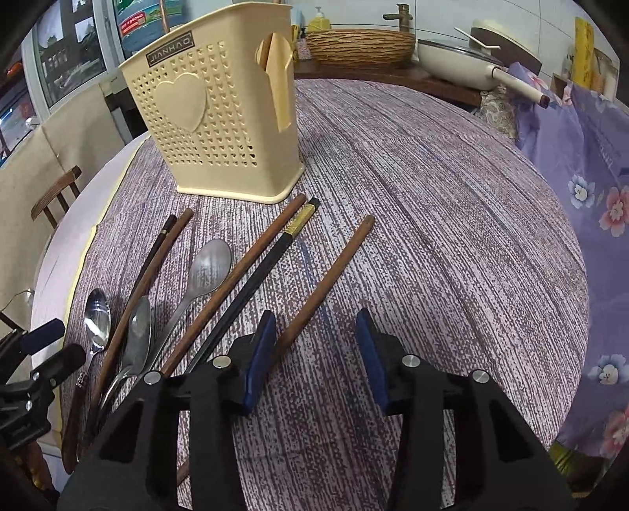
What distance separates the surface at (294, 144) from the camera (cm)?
19.0 centimeters.
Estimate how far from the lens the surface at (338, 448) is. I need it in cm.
About 8.6 centimeters from the camera.
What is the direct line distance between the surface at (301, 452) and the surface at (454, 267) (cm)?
It comes to 14.1 centimeters.
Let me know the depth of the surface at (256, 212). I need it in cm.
The camera is 18.8 centimeters from the surface at (256, 212).
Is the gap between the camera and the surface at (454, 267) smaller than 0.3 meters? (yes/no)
Yes
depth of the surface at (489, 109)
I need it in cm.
Depth: 45.8 centimeters.
